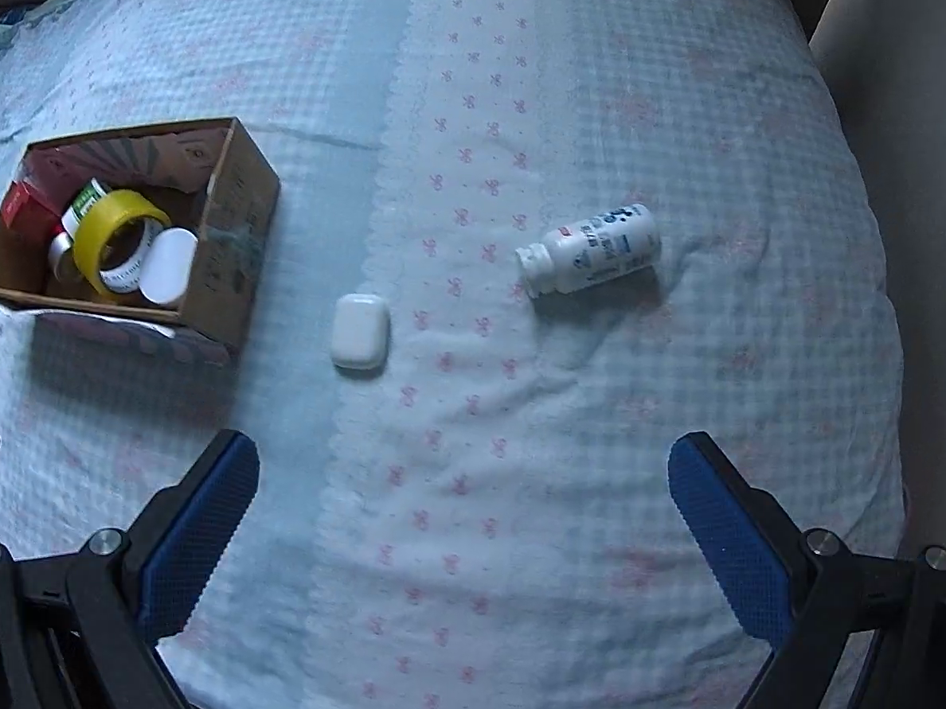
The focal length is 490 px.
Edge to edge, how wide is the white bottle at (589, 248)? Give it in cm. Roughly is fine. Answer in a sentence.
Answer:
Width-wise, the white bottle at (589, 248) comes in at 5 cm.
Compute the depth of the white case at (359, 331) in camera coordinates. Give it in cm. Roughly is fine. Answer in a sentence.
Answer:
The camera is separated from the white case at (359, 331) by 36 cm.
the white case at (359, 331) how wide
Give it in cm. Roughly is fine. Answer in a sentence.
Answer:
The real-world width of the white case at (359, 331) is close to 5 cm.
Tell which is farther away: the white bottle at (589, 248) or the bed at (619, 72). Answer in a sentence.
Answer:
Of the white bottle at (589, 248) and the bed at (619, 72), the more remote from the camera is the bed.
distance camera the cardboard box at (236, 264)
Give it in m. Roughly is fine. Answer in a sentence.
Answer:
From the lens, the cardboard box at (236, 264) is about 0.35 m away.
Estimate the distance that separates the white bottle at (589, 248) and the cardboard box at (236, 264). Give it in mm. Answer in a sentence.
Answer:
The distance from the white bottle at (589, 248) to the cardboard box at (236, 264) is 263 mm.
